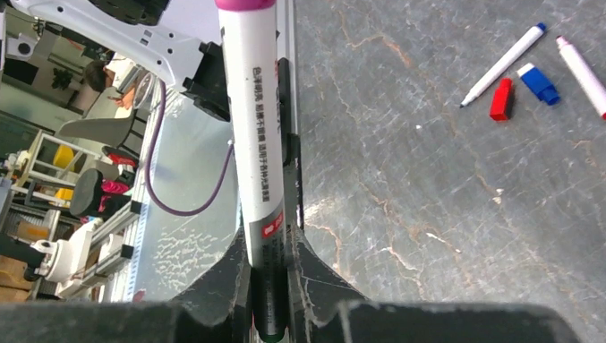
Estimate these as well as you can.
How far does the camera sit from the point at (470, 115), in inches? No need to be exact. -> I'd say 14 inches.
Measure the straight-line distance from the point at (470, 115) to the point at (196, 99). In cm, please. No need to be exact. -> ~32 centimetres
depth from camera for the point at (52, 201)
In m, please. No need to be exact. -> Looks like 3.54 metres.
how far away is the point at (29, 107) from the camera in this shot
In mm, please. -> 4668 millimetres.
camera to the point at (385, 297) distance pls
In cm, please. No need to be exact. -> Maybe 34 centimetres.
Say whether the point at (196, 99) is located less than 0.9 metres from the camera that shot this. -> yes
